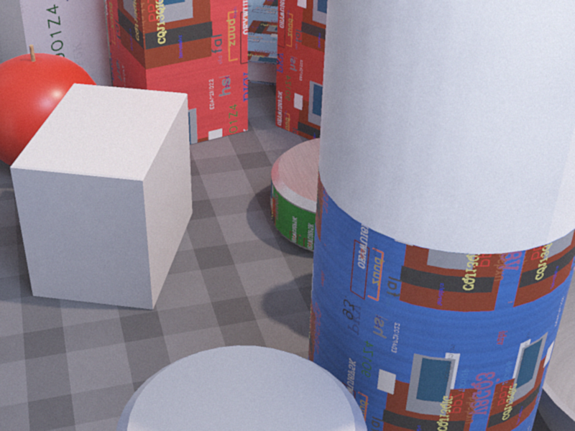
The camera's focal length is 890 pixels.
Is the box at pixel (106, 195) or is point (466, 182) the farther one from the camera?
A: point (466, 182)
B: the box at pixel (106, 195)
B: the box at pixel (106, 195)
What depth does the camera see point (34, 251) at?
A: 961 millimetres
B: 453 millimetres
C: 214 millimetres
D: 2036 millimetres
B: 453 millimetres
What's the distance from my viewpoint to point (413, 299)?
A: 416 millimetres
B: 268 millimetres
B: 268 millimetres
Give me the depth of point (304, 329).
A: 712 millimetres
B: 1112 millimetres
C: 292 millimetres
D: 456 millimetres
D: 456 millimetres
